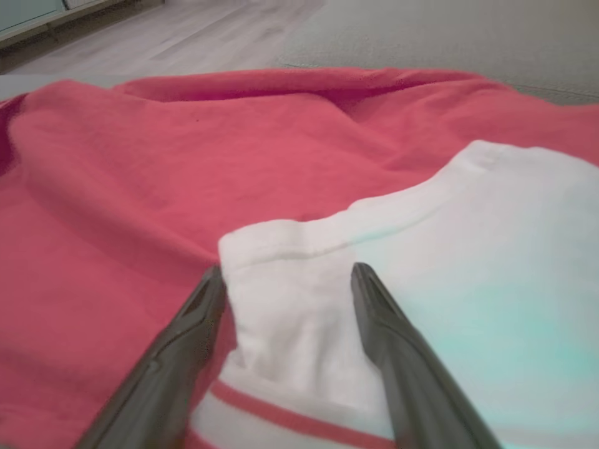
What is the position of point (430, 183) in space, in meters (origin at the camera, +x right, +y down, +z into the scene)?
(0.055, -0.017, 0.134)

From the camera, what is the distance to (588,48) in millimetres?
384

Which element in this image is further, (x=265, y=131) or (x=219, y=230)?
(x=265, y=131)

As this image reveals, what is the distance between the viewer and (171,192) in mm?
149

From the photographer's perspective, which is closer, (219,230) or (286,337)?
(286,337)

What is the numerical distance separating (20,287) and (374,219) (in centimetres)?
14.5

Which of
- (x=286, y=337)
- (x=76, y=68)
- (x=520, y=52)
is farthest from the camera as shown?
(x=76, y=68)

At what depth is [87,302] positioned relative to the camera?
109mm

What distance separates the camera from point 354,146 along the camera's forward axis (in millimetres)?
171

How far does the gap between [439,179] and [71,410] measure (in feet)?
0.516

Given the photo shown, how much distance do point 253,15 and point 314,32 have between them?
1.870 m

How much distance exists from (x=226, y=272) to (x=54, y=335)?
6.6 cm

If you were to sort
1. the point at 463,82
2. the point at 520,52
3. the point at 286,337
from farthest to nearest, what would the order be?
the point at 520,52 → the point at 463,82 → the point at 286,337

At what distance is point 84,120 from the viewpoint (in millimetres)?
165

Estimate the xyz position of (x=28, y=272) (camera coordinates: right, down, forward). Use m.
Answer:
(-0.113, 0.020, 0.120)

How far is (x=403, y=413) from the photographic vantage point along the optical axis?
0.210 ft

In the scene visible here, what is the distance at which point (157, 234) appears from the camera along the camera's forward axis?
0.123 metres

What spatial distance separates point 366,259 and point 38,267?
13.4 cm

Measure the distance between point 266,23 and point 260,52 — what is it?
511mm

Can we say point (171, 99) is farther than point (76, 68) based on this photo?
No

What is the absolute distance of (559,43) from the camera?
392 mm

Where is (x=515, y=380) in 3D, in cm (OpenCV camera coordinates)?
(5.7, 4.1, 7.9)

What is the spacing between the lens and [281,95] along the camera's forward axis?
20.7 centimetres
